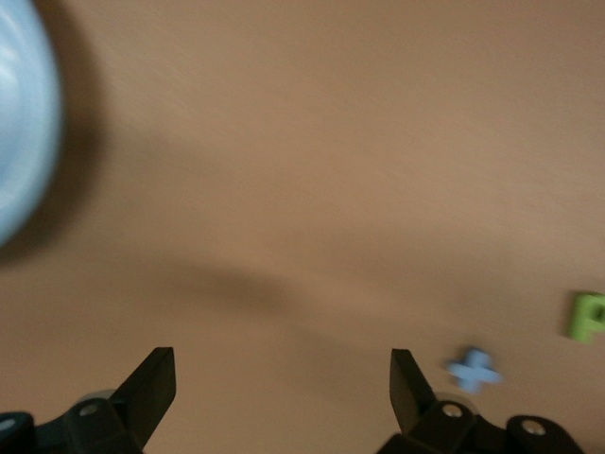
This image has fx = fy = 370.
Is the point at x=143, y=25 nearer to the point the photo was taken from than the point at x=198, y=436? Yes.
Say the depth of the point at x=530, y=156. In mm, please. Just the number. 220
What's the distance from my viewpoint to the point at x=279, y=406? In mm, please. Just the number. 248
